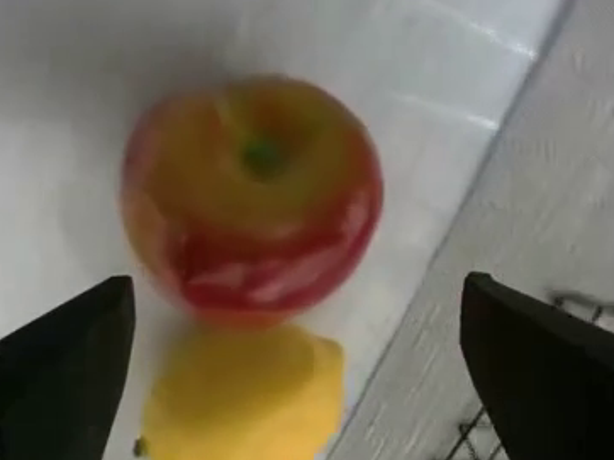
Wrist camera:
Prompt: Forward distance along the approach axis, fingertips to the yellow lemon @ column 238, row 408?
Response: 38 mm

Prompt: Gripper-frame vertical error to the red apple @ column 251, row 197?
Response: up 17 mm

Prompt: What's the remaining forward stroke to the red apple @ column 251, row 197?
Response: 17 mm

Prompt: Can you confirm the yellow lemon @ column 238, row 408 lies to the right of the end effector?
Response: no

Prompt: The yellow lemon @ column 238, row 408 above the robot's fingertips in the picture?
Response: no

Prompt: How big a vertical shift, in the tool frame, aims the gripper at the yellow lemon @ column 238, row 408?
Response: down 56 mm

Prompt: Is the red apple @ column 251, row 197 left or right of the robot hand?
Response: left

